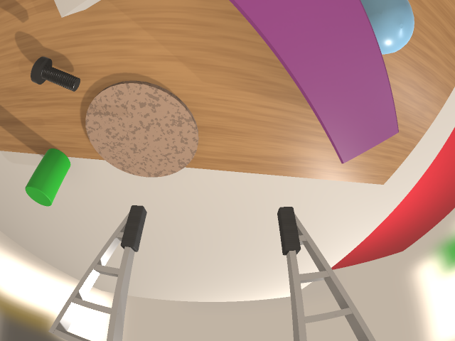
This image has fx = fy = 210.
| lateral correction for the surface at (x=159, y=153) | Left |
| remaining end effector advance to the block located at (x=331, y=66) | 1.4 cm |
| the block located at (x=331, y=66) horizontal side vs hand | Right |
| the cylinder left/right of gripper | Left |
| fingertips to the bolt along approach axis | 5.2 cm |
| the coaster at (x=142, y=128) distance (gripper tips) | 8.2 cm |
| closest to fingertips between the ball and the surface at (x=152, y=123) | The surface at (x=152, y=123) |
